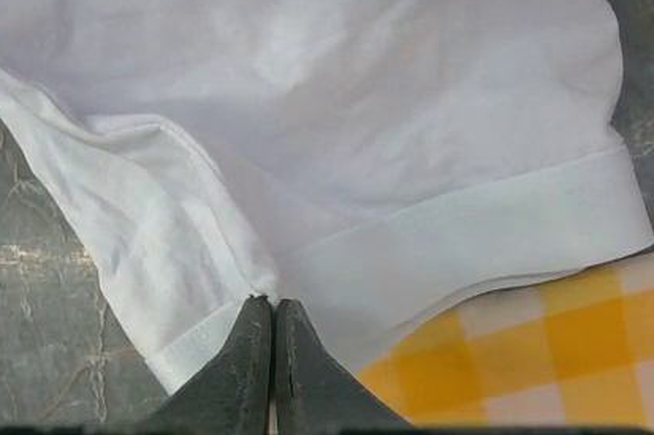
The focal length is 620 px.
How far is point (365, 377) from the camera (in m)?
0.218
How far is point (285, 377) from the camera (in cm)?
10.0
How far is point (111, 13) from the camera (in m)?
0.158
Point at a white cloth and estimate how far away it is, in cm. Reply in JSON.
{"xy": [315, 78], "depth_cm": 17.6}
